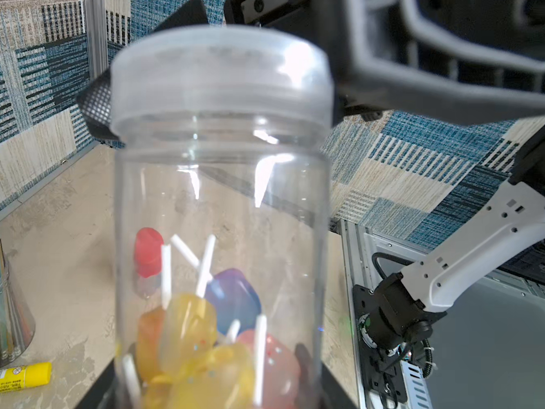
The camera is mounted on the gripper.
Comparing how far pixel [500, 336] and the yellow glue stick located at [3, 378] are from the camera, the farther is pixel [500, 336].
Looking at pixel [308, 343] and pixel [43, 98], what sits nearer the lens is pixel [308, 343].
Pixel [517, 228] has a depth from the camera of 380 millimetres.
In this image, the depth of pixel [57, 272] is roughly 413 millimetres.
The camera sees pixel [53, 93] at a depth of 528 millimetres.
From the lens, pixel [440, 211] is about 759 millimetres away.
